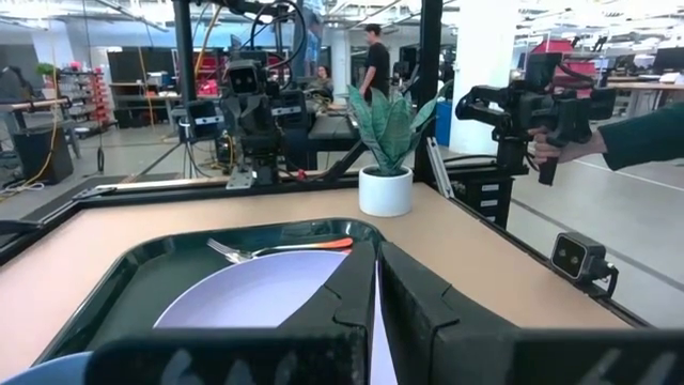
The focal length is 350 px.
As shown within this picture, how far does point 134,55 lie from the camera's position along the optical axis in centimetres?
436.1

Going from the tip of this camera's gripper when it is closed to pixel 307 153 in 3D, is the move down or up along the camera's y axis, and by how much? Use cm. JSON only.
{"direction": "up", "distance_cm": 16.3}

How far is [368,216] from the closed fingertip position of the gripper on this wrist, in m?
0.534

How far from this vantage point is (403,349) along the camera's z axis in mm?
75

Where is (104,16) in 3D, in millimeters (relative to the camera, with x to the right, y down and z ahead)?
(-2900, -2158, 4118)

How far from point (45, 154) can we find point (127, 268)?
4494 millimetres

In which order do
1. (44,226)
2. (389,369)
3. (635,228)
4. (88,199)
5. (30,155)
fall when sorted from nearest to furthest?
(389,369), (44,226), (88,199), (635,228), (30,155)

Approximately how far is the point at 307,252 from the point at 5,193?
445.3cm

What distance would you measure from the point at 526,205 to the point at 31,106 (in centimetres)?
520.0

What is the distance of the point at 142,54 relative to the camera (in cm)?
441.5

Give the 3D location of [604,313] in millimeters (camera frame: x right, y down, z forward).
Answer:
(283, 129, 374)

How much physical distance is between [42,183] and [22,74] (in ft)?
4.292

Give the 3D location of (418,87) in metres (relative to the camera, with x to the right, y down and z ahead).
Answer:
(0.158, -0.234, 0.744)

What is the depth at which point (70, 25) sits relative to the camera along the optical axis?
13.164 feet

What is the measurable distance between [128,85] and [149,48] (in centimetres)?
53.9

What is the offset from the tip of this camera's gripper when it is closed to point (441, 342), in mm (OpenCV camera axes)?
(5, 4, -55)

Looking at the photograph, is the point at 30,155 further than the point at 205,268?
Yes

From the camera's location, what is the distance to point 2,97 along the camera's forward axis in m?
3.745

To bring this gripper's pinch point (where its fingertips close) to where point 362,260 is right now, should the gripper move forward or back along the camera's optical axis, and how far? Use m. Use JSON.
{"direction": "back", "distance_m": 0.020}

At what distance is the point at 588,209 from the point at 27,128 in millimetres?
5623

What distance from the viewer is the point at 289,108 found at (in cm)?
72.6

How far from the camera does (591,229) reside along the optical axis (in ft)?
8.125

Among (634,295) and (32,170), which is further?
(32,170)

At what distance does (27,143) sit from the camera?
3666mm

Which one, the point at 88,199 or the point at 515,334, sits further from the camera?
the point at 88,199

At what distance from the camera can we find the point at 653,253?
7.066ft

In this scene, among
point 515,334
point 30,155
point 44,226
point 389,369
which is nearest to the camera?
point 515,334
